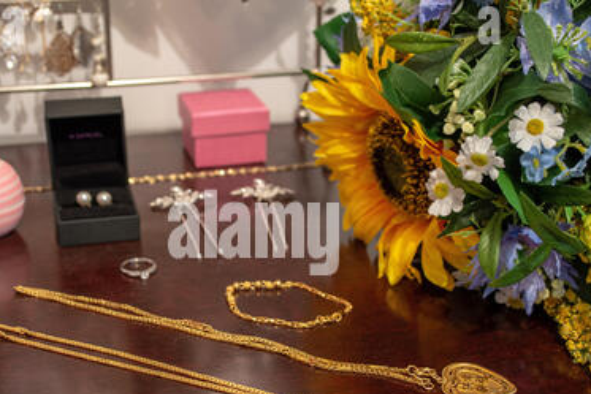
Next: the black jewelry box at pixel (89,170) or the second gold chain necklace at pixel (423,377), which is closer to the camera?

second gold chain necklace

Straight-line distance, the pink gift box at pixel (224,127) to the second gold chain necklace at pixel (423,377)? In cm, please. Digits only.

25.8

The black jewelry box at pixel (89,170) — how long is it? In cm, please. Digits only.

8.3

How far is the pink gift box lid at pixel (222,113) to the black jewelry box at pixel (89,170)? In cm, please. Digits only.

9.0

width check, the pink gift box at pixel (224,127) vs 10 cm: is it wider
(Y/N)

N

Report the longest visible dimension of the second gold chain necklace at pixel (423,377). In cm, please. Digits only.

22.7

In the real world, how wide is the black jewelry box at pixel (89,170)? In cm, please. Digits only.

4.3

